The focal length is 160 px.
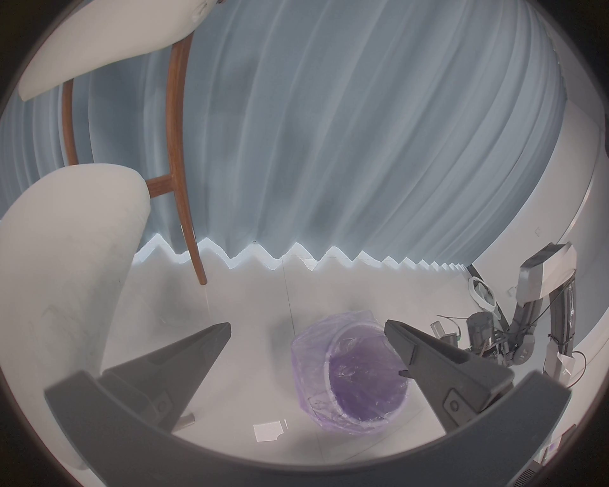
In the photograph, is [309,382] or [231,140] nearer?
[309,382]

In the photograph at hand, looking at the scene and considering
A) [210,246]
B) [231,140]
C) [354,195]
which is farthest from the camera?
[210,246]

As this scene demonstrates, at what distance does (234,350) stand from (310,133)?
626mm

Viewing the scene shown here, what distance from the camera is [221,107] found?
0.298 metres

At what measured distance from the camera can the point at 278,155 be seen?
1.427 feet

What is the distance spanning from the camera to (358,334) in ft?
1.181

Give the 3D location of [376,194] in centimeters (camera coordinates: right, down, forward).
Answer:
(28.9, -19.9, 61.4)

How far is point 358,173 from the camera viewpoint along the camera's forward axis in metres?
0.490

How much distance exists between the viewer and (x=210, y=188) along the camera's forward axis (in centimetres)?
46.2

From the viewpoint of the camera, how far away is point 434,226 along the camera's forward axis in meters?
0.773

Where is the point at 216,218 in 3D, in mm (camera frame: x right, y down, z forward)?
(-299, -84, 513)

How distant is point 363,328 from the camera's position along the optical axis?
0.347 meters

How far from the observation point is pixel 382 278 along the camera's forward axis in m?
0.841

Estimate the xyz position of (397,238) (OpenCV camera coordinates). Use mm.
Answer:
(479, -28, 780)

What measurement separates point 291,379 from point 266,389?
0.078 meters

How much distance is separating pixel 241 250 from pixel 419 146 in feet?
2.529

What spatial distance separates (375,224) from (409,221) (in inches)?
8.00

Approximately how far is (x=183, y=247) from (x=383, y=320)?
2.887 feet

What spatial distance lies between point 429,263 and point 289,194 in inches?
48.39

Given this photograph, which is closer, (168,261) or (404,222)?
(168,261)

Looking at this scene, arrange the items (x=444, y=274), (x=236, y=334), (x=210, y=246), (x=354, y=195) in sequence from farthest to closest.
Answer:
(x=444, y=274)
(x=210, y=246)
(x=354, y=195)
(x=236, y=334)

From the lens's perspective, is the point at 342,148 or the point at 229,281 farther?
the point at 229,281

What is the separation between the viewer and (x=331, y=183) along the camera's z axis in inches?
21.49
